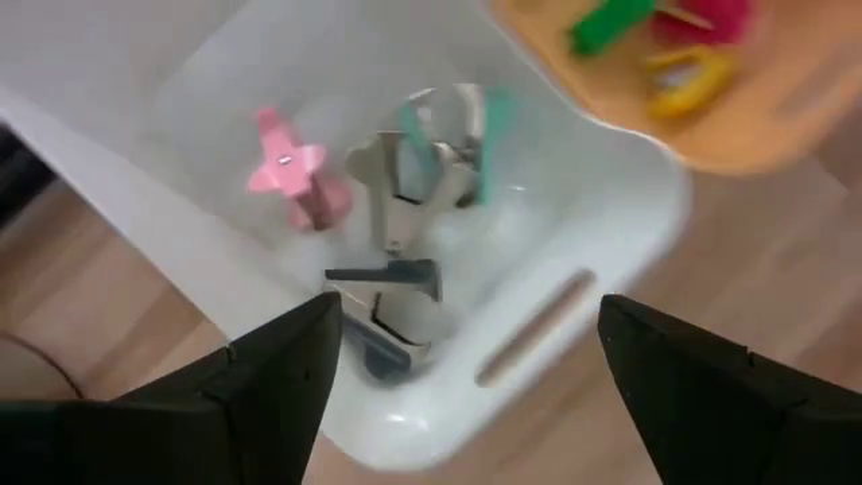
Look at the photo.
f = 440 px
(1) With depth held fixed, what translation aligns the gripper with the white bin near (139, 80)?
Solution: Left: 0.133 m and up: 0.059 m
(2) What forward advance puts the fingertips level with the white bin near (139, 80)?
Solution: 0.095 m
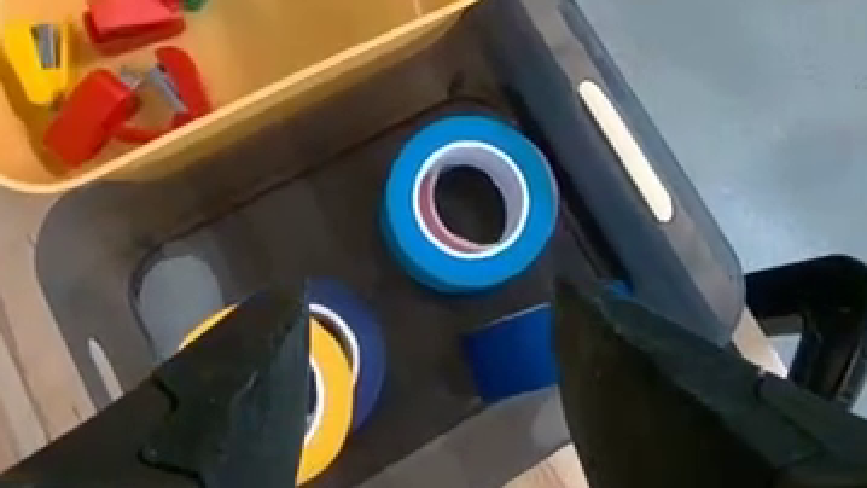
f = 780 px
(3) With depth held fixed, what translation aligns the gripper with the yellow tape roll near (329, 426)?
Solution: Left: 0.023 m and down: 0.111 m
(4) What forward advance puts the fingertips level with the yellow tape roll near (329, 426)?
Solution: 0.111 m
